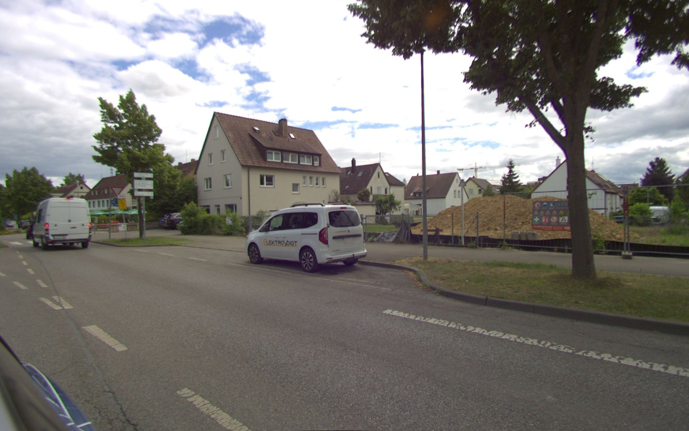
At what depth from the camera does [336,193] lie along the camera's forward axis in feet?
149

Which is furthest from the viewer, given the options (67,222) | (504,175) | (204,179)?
(504,175)

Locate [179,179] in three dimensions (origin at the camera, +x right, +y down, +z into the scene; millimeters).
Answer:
(-10530, -2244, 23585)

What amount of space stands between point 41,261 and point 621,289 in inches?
709

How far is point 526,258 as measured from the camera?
10.2 metres

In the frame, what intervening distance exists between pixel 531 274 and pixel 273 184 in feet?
111

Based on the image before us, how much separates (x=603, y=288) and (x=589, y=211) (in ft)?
4.40

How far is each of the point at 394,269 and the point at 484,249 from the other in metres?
4.60

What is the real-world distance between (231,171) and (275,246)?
29076 millimetres

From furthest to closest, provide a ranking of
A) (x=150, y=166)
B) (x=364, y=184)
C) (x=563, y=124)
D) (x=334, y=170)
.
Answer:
1. (x=364, y=184)
2. (x=334, y=170)
3. (x=150, y=166)
4. (x=563, y=124)

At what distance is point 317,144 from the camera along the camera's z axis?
48226 mm

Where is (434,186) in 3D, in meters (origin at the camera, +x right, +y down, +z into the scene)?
(18.51, -5.23, 69.83)

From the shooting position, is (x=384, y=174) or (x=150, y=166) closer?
(x=150, y=166)

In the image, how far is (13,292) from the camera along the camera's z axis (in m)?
7.46

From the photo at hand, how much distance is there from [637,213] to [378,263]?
45765mm

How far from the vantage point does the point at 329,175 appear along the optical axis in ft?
148

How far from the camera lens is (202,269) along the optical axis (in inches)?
416

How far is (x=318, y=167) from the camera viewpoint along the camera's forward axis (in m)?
43.7

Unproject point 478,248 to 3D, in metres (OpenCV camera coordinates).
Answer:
(5.12, 1.22, 13.17)

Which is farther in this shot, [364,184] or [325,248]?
[364,184]

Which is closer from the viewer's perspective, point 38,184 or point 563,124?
point 563,124

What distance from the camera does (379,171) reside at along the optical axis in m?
55.1

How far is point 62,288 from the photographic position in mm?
7969
